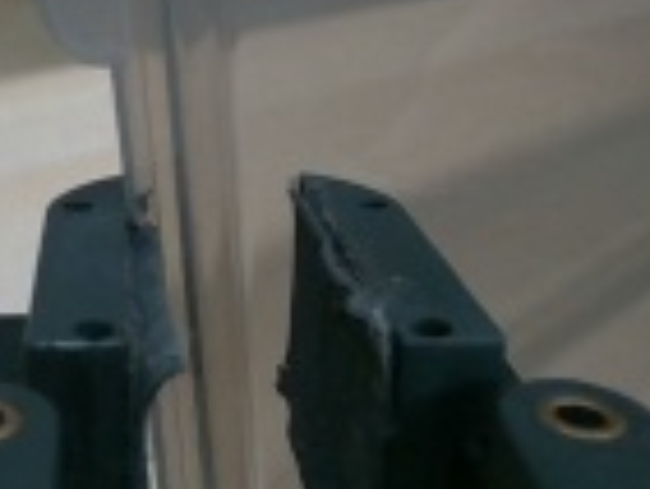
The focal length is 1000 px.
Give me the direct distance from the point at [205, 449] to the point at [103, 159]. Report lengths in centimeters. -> 15.3
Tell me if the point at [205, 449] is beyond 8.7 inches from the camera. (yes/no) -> no
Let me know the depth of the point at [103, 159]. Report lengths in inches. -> 9.3
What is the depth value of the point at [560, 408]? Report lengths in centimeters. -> 7.8
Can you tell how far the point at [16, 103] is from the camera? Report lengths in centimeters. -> 23.2
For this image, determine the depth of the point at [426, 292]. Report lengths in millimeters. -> 88
